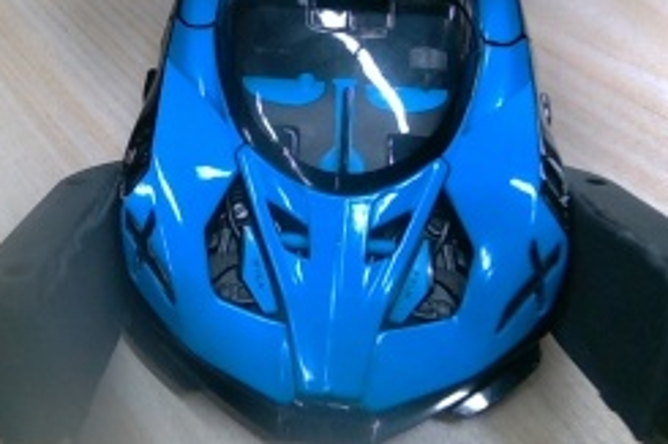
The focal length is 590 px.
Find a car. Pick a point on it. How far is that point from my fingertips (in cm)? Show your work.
Where the fingertips would meet: pixel (321, 199), depth ≈ 11.2 cm
Car: pixel (344, 208), depth ≈ 8.8 cm
Ahead = object depth − fingertip depth = 8.8 − 11.2 = -2.4 cm
Right of the fingertips ≈ 0.2 cm
Down from the fingertips ≈ 0.0 cm
Distance = √(ahead² + right² + down²) = √((-2.4)² + 0.2² + 0.0²) = 2.4 cm
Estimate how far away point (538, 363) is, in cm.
9.5
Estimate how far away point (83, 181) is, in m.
0.082
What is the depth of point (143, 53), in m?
0.132
